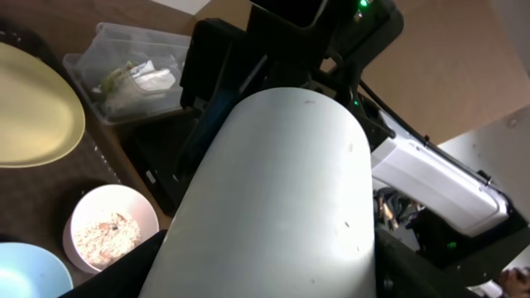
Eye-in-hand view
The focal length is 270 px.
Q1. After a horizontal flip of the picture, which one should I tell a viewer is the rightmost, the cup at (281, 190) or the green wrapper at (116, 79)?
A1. The green wrapper

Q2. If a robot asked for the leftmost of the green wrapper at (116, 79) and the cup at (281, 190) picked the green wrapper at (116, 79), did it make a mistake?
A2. No

